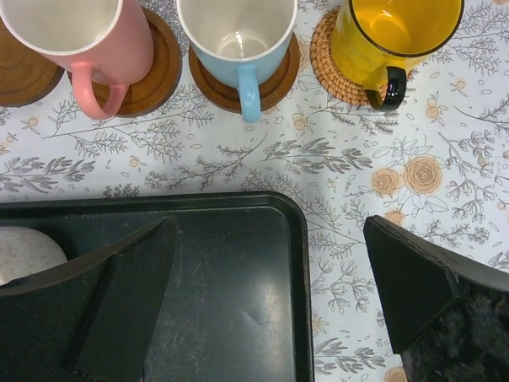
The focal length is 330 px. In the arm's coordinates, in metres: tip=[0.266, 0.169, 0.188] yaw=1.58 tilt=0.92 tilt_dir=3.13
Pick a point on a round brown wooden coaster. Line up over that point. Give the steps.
Round brown wooden coaster: at (275, 87)
Spot straight below the gripper: (268, 209)
Gap right in the image ≈ 0.007 m
Gap up in the image ≈ 0.120 m
Image right, in the arm's axes = (cos(yaw), sin(yaw)) = (cos(1.58), sin(1.58)) = (-0.009, 1.000)
Image up, in the arm's axes = (-sin(yaw), cos(yaw)) = (-1.000, -0.009)
Move = gap right × image right + gap up × image up = 0.007 × (-0.009, 1.000) + 0.120 × (-1.000, -0.009) = (-0.120, 0.006) m
Goal = tip + move = (0.266, 0.169) + (-0.120, 0.006) = (0.146, 0.175) m
Distance to move = √((-0.120)² + 0.006²) = 0.120 m
Lined up already (within 0.02 m)? 0.120 ≥ 0.02, so no
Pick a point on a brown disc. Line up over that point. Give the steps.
Brown disc: at (341, 88)
Spot straight below the gripper: (268, 209)
Gap right in the image ≈ 0.073 m
Gap up in the image ≈ 0.121 m
Image right, in the arm's axes = (cos(yaw), sin(yaw)) = (cos(1.58), sin(1.58)) = (-0.009, 1.000)
Image up, in the arm's axes = (-sin(yaw), cos(yaw)) = (-1.000, -0.009)
Move = gap right × image right + gap up × image up = 0.073 × (-0.009, 1.000) + 0.121 × (-1.000, -0.009) = (-0.122, 0.072) m
Goal = tip + move = (0.266, 0.169) + (-0.122, 0.072) = (0.144, 0.241) m
Distance to move = √((-0.122)² + 0.072²) = 0.142 m
Lined up already (within 0.02 m)? 0.142 ≥ 0.02, so no
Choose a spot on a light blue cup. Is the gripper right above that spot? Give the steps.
Light blue cup: at (237, 19)
Spot straight below the gripper: (268, 209)
Gap right in the image ≈ -0.029 m
Gap up in the image ≈ 0.174 m
Image right, in the arm's axes = (cos(yaw), sin(yaw)) = (cos(1.58), sin(1.58)) = (-0.009, 1.000)
Image up, in the arm's axes = (-sin(yaw), cos(yaw)) = (-1.000, -0.009)
Move = gap right × image right + gap up × image up = -0.029 × (-0.009, 1.000) + 0.174 × (-1.000, -0.009) = (-0.174, -0.031) m
Goal = tip + move = (0.266, 0.169) + (-0.174, -0.031) = (0.092, 0.138) m
Distance to move = √((-0.174)² + (-0.031)²) = 0.177 m
Lined up (within 0.02 m)? 0.177 ≥ 0.02, so no
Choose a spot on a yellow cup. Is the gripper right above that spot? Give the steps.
Yellow cup: at (393, 19)
Spot straight below the gripper: (268, 209)
Gap right in the image ≈ 0.123 m
Gap up in the image ≈ 0.187 m
Image right, in the arm's axes = (cos(yaw), sin(yaw)) = (cos(1.58), sin(1.58)) = (-0.009, 1.000)
Image up, in the arm's axes = (-sin(yaw), cos(yaw)) = (-1.000, -0.009)
Move = gap right × image right + gap up × image up = 0.123 × (-0.009, 1.000) + 0.187 × (-1.000, -0.009) = (-0.188, 0.121) m
Goal = tip + move = (0.266, 0.169) + (-0.188, 0.121) = (0.078, 0.290) m
Distance to move = √((-0.188)² + 0.121²) = 0.224 m
Lined up (within 0.02 m)? 0.224 ≥ 0.02, so no
